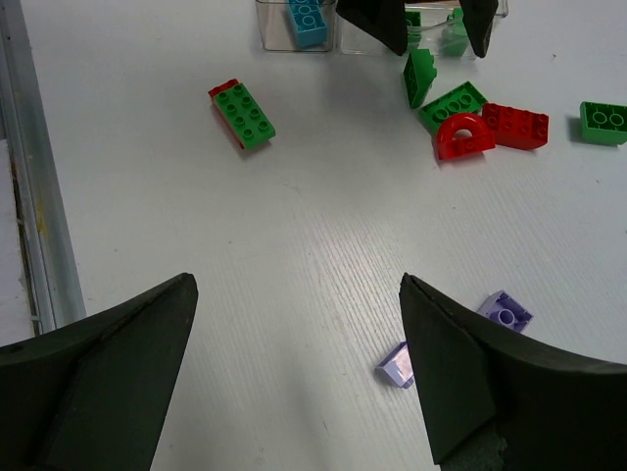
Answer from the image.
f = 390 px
Of the green brick located at 418,74 and the green lego located at 603,122, which one is farther from the gripper's fingertips? -> the green lego
Is the red lego located at 521,130 too far for the gripper's fingertips, given they can travel 60 cm at most? Write 1 for yes and 0 for no. -> 0
